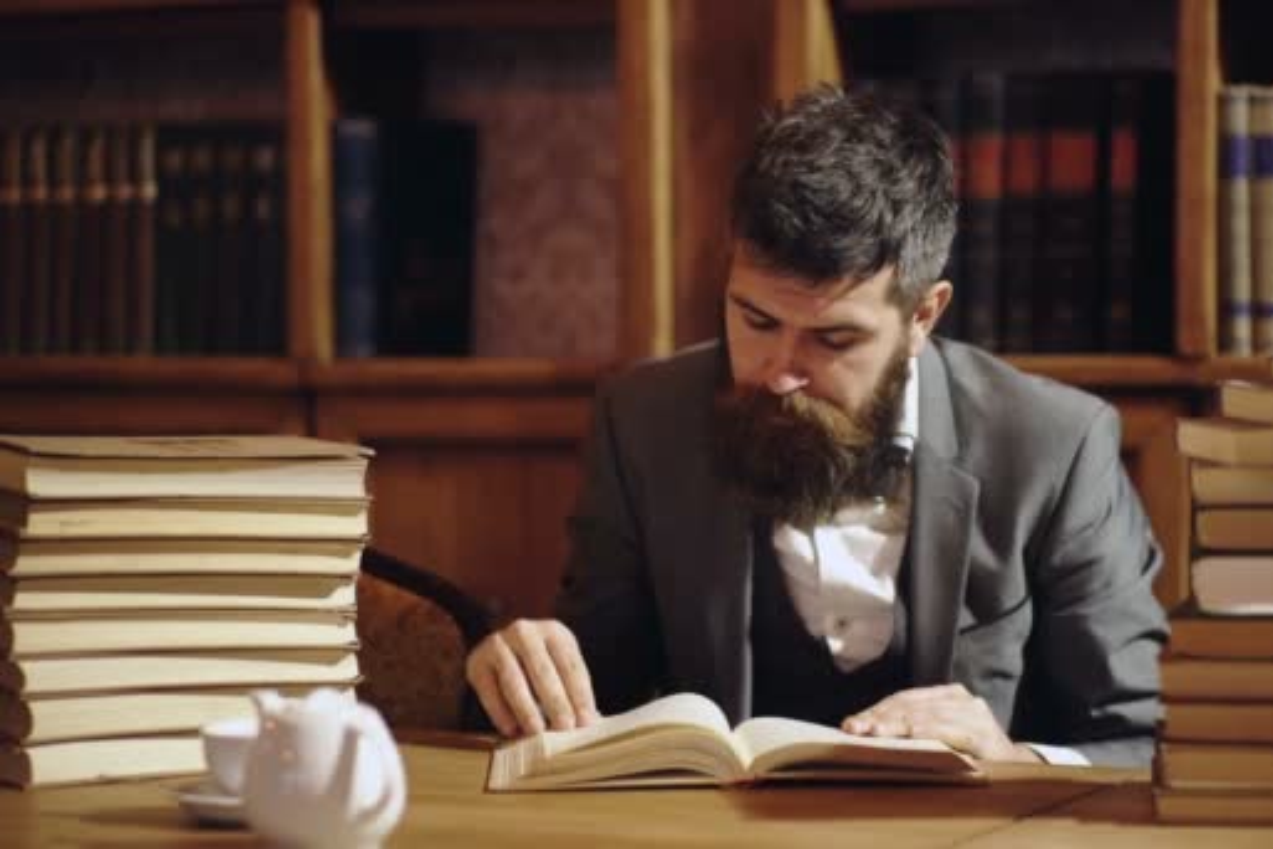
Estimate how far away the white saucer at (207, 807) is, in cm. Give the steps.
Edge pixels: (177, 802), (242, 806)
Physical size ≈ 4.5 cm
Apparent size = √((242 − 177)² + (806 − 802)²) = 65 px
Focal length ≈ 2100 px
Depth = focal length × physical size / apparent size = 2100 × 4.5 / 65 = 145.4 cm
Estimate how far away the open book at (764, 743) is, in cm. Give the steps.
Edge pixels: (485, 777), (978, 765)
Physical size ≈ 36.6 cm
Apparent size = √((978 − 485)² + (777 − 765)²) = 493 px
Depth = focal length × physical size / apparent size = 2100 × 36.6 / 493 = 155.9 cm
